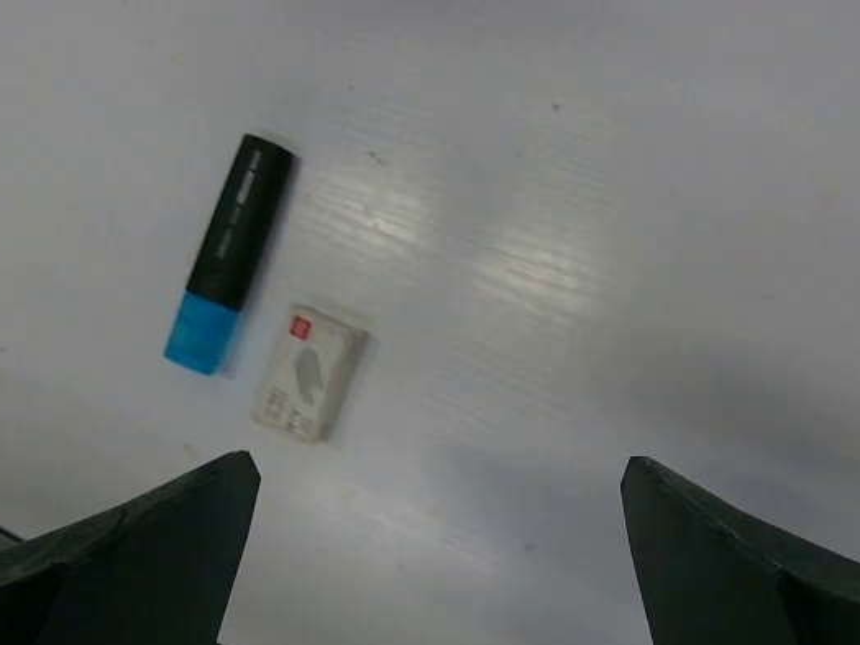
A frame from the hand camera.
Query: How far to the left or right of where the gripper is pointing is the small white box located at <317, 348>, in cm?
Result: 5 cm left.
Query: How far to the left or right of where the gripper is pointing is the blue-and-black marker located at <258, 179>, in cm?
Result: 8 cm left.
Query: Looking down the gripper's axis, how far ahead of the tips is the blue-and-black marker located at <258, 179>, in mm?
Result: ~162 mm.
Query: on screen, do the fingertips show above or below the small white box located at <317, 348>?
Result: Below.
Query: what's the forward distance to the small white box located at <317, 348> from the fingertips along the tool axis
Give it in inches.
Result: ~4 in.
